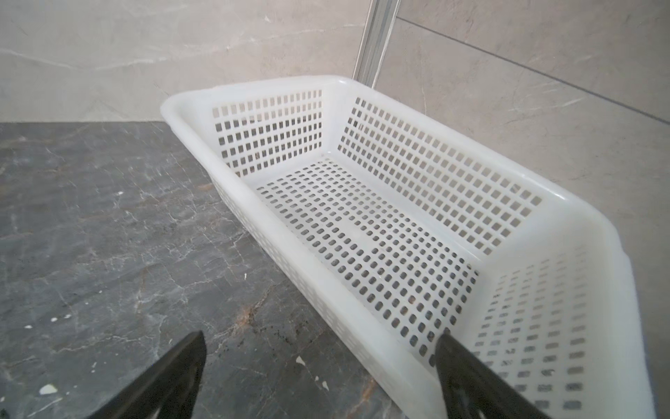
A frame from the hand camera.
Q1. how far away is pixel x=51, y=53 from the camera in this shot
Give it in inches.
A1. 11.3 in

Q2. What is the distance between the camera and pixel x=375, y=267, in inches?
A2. 9.9 in

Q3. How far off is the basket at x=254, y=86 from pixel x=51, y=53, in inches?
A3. 10.4 in

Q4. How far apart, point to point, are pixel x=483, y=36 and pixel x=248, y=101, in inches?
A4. 12.3 in

